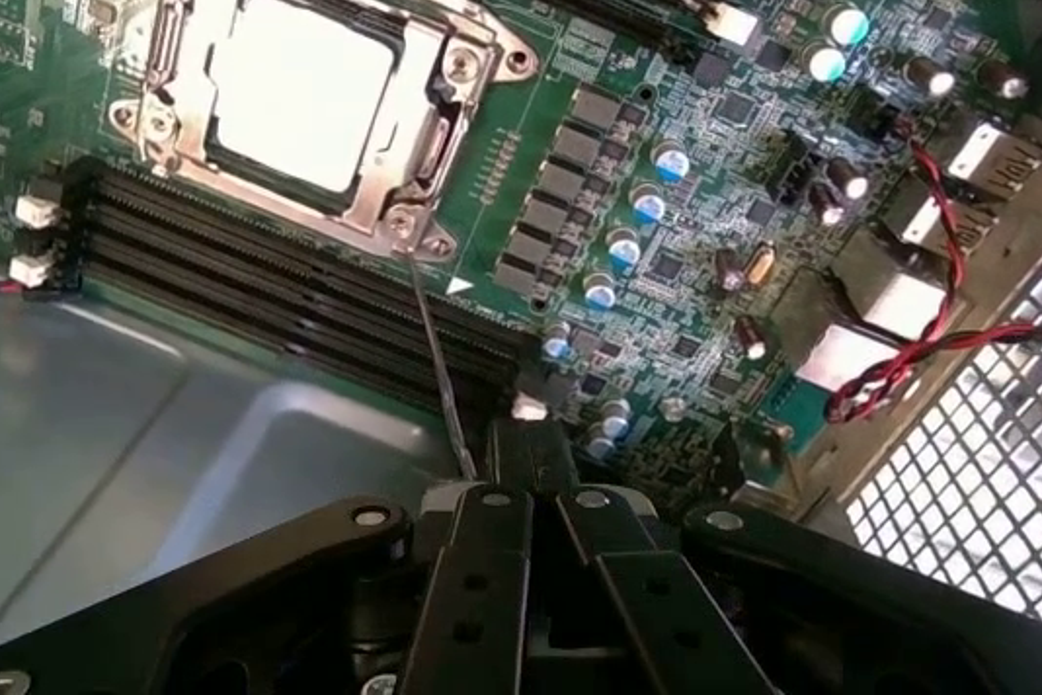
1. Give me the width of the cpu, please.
44mm
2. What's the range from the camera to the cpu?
192mm
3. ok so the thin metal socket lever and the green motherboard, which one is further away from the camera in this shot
the thin metal socket lever
